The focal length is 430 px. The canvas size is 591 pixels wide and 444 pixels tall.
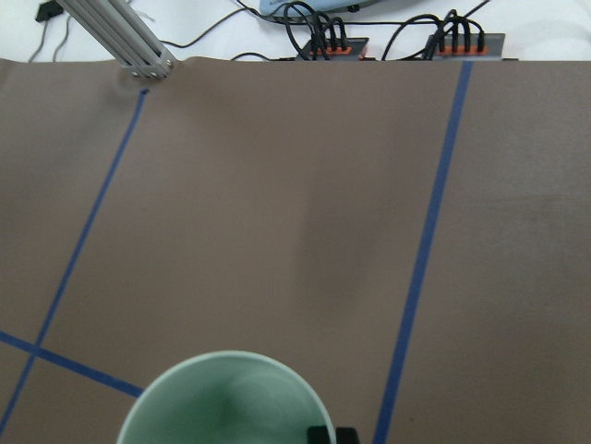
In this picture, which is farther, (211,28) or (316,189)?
(211,28)

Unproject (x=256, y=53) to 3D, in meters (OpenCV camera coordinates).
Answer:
(-0.063, -0.267, 0.681)

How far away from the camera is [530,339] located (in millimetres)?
331

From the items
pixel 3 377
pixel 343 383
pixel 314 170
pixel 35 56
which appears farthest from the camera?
pixel 35 56

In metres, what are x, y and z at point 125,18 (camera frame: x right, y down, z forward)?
(-0.196, -0.232, 0.488)

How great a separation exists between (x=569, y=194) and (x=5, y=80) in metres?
0.82

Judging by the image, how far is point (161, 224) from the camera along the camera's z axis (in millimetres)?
489

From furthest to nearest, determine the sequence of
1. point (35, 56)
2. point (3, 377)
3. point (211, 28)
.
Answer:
point (35, 56)
point (211, 28)
point (3, 377)

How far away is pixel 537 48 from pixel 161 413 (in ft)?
1.83

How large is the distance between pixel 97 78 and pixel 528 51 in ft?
1.91

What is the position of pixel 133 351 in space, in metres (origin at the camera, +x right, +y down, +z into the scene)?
(-0.169, 0.137, 0.443)

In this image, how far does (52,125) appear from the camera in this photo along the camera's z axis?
617 millimetres

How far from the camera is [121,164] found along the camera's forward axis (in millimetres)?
543

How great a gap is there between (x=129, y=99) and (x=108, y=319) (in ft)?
0.97

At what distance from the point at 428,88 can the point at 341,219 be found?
16.4 cm

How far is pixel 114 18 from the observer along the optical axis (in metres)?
0.48

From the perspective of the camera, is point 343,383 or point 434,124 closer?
point 343,383

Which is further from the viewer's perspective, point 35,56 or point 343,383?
point 35,56

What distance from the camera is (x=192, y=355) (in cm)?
42.0

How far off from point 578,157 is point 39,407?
1.924 feet

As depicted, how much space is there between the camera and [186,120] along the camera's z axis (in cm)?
53.2

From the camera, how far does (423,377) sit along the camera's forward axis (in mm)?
346

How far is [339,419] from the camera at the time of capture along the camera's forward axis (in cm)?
35.6
